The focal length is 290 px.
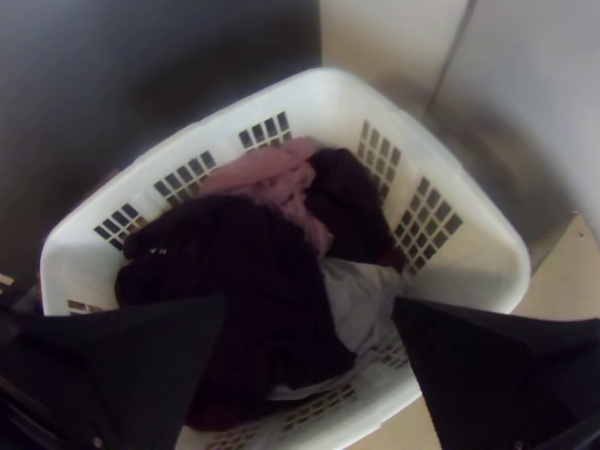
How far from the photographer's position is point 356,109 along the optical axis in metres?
0.390

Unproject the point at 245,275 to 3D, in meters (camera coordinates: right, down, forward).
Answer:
(-0.064, 0.059, 0.331)

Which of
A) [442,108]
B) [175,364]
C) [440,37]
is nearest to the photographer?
[175,364]

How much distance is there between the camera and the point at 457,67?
482mm

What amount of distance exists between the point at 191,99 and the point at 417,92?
2.542 feet

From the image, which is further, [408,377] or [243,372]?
[243,372]

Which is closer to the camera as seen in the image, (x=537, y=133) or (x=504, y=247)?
(x=504, y=247)

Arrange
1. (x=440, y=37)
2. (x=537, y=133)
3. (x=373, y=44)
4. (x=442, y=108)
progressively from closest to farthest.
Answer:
(x=537, y=133) < (x=440, y=37) < (x=442, y=108) < (x=373, y=44)

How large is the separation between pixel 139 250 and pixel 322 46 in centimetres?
101.2

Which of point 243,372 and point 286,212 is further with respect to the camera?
point 286,212

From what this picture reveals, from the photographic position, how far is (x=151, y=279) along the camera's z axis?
1.184 ft

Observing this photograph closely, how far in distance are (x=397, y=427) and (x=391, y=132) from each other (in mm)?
341

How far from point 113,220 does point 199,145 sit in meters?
0.181

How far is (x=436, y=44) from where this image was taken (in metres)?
0.497

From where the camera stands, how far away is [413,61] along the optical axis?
598 millimetres

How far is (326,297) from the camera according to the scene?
0.330m

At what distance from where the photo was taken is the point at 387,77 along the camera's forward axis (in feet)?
2.428

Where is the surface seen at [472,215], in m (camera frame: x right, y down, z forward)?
(0.194, -0.012, 0.283)

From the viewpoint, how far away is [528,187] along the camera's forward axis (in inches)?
17.69

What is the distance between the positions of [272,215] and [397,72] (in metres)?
0.589

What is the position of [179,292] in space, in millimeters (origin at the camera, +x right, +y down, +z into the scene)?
(-154, 85, 337)

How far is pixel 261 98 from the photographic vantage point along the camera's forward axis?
0.385 metres

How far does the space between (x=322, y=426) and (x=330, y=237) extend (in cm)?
25.1
